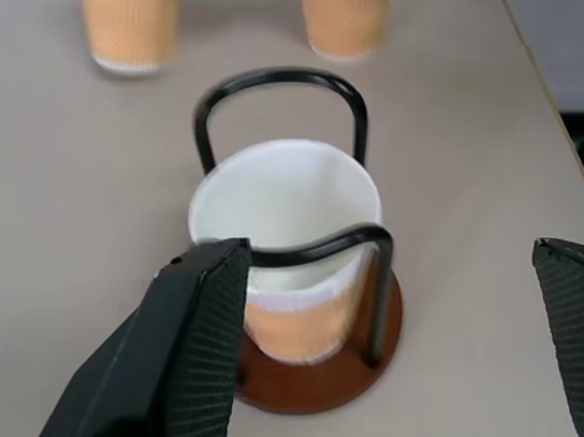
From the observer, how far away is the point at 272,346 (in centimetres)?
25.2

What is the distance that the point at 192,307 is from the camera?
0.245 feet

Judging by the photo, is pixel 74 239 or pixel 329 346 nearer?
pixel 329 346

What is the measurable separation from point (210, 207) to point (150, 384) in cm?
16.5

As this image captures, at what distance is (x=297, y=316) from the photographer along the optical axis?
8.50 inches

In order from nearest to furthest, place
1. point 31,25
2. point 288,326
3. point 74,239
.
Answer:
1. point 288,326
2. point 74,239
3. point 31,25

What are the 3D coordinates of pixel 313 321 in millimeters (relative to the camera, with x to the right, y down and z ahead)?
(8, 40, 224)

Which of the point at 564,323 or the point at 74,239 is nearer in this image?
the point at 564,323

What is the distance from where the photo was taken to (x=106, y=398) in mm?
64

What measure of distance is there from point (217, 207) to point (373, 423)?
0.123 meters

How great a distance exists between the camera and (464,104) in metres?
0.369

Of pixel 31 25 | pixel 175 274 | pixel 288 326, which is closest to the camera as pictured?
pixel 175 274

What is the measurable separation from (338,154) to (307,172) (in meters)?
0.016

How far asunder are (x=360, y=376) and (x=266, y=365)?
0.141 feet

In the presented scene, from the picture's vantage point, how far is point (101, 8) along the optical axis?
36.0cm

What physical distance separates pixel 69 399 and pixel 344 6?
0.346 meters

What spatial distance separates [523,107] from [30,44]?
342mm

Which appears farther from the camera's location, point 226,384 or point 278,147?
point 278,147

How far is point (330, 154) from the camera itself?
0.232 metres

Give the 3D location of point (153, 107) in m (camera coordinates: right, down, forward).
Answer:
(-0.088, -0.071, 0.373)

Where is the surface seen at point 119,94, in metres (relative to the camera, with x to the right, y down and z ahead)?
(-0.111, -0.081, 0.381)

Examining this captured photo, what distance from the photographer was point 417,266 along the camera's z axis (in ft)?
1.000

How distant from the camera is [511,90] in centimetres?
37.5
